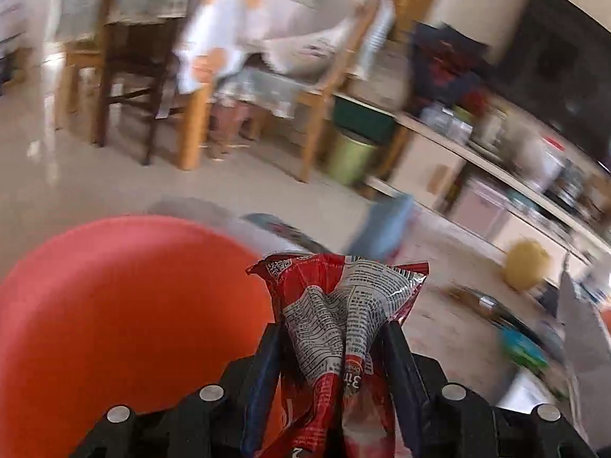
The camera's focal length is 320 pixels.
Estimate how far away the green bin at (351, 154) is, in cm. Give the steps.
Real size ≈ 25.2 cm
Edges: (337, 181), (358, 134)
Size in the image = sqrt((358 - 337)^2 + (181 - 134)^2) = 51 px
Distance from the camera = focal length * real size / size in the image = 320 * 25.2 / 51 = 158.1 cm
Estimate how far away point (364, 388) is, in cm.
9.4
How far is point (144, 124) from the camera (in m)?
1.42
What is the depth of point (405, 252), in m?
0.40
